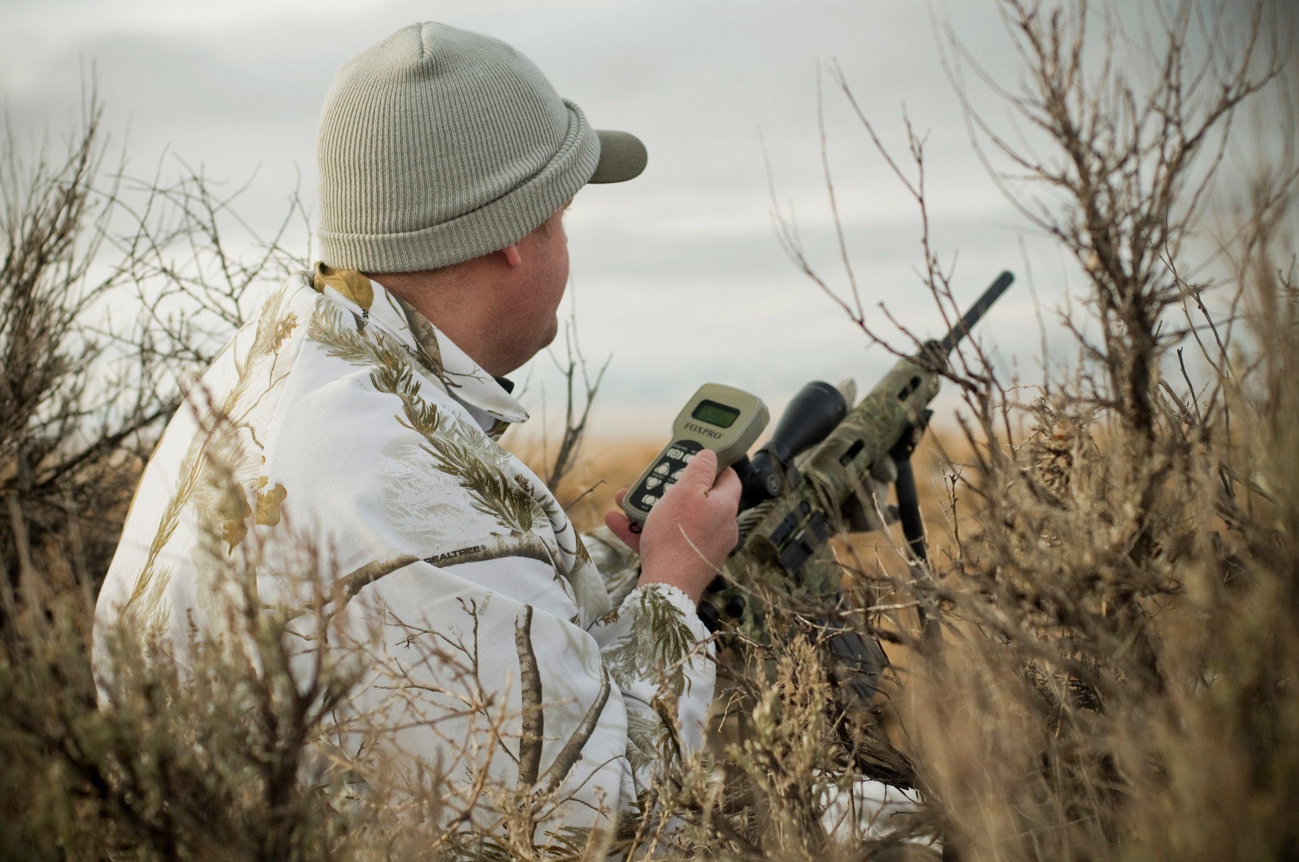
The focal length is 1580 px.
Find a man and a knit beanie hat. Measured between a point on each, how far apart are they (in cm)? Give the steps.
Man: pixel (427, 458), depth ≈ 118.0 cm
Knit beanie hat: pixel (450, 152), depth ≈ 135.3 cm
Offset across the image ≈ 25.9 cm
Depth offset = 135.3 - 118.0 = 17.3 cm
Distance = √(offset across the image² + depth offset²) = √(25.9² + 17.3²) = 31.1 cm
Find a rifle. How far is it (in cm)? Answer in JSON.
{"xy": [832, 501], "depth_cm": 157.1}
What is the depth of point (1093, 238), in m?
1.042
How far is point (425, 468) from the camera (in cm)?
117.2
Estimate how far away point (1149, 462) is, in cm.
102.6
